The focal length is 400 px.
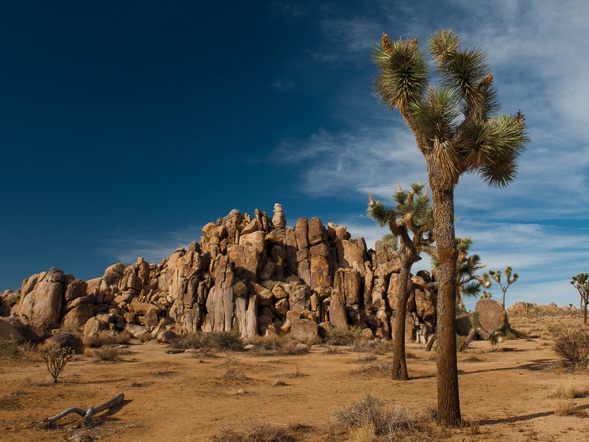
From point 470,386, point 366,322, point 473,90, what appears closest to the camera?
point 473,90

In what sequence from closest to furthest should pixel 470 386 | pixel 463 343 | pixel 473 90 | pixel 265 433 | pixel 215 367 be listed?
pixel 265 433 < pixel 473 90 < pixel 470 386 < pixel 215 367 < pixel 463 343

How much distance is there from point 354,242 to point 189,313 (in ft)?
57.5

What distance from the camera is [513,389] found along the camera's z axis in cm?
1291

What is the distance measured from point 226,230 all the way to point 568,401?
3708cm

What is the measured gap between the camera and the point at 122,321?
112 feet

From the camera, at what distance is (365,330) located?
1249 inches

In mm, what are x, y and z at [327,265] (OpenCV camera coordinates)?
(3238, 4427, 39380)

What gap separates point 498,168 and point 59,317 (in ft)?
113

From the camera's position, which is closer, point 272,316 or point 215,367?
point 215,367

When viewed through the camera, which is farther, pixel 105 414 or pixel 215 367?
pixel 215 367

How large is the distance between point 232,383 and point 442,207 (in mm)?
9930

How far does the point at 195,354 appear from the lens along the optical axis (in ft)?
73.5

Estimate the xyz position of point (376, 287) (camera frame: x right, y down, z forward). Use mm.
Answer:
(7495, 6038, 36471)

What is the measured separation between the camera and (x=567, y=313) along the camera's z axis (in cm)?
7298

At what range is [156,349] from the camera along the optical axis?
25.3 meters

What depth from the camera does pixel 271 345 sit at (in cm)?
2531

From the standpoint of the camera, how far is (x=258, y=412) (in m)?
10.1

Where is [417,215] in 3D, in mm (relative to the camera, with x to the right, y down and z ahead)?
(4850, -222, 15728)

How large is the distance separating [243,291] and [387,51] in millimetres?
26688

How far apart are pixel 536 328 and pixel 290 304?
28.1m

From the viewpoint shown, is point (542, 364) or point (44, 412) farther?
point (542, 364)

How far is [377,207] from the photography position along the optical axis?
50.3 ft
